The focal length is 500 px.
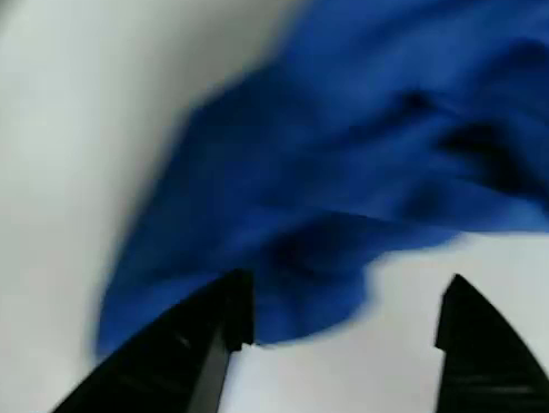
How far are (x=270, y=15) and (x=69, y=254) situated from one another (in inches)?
5.47

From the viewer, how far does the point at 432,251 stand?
18.9 cm

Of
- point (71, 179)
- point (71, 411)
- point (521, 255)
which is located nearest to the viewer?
point (71, 411)

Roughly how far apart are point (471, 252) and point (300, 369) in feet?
0.263

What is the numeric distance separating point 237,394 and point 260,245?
66 millimetres

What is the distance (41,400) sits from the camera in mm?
235

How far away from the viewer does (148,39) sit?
22.5cm

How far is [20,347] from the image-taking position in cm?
23.7

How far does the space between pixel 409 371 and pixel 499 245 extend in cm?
5.7

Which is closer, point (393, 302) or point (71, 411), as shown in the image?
point (71, 411)

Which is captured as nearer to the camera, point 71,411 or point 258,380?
point 71,411

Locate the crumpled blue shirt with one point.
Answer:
(389, 137)

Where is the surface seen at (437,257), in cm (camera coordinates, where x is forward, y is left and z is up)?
(19.0, -6.2, -1.9)

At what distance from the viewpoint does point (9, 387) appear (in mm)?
238

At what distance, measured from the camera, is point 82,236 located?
0.755 feet

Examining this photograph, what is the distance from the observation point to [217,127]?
20.2 cm

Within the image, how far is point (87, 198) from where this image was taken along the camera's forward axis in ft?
0.755

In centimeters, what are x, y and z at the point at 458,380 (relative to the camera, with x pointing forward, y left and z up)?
(9.0, -3.3, -3.1)
